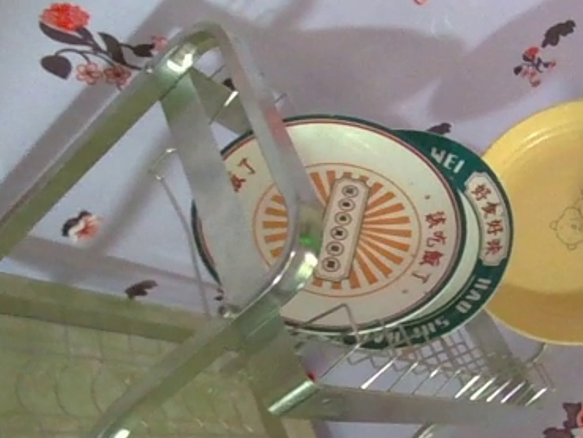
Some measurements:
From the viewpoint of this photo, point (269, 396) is 317 mm away.
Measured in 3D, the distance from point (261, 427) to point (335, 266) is 453 mm.
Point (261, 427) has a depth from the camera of 780 mm.
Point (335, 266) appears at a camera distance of 398 mm.
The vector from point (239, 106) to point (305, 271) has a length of 196 mm.
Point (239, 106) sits 462 mm from the camera.
